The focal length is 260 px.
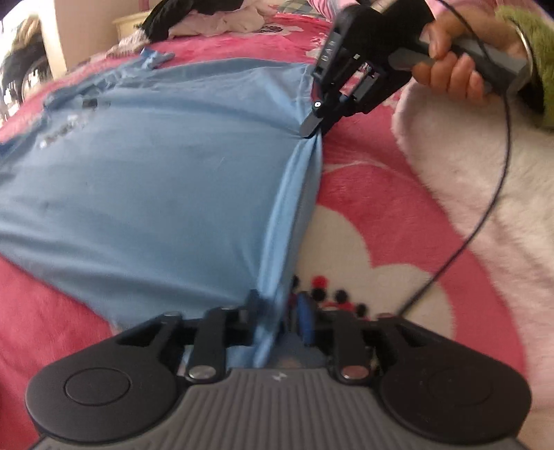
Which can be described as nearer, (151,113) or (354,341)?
(354,341)

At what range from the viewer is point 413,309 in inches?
6.43

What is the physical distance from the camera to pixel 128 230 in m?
0.180

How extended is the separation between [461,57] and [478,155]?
9.2 centimetres

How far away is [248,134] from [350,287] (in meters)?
0.179

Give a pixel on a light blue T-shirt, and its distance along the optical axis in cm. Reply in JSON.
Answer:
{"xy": [155, 172], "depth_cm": 21.4}

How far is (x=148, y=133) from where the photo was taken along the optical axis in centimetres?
24.9

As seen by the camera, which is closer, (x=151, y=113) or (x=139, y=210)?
(x=139, y=210)

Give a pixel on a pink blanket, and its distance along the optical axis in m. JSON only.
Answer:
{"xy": [381, 193], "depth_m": 0.219}

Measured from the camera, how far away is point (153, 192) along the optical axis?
0.661 feet

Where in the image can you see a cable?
(485,215)

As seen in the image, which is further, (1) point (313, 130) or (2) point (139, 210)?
(1) point (313, 130)

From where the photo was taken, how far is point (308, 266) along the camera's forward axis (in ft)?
0.580

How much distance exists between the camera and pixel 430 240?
0.645 ft

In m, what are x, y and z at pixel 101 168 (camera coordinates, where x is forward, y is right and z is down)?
(0.215, -0.183, -0.071)

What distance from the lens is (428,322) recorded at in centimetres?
15.8

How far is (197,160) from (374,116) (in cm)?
23.5

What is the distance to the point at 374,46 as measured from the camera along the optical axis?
0.552ft

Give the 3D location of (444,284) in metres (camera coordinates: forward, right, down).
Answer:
(0.176, 0.134, 0.038)

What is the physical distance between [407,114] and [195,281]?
0.894 ft
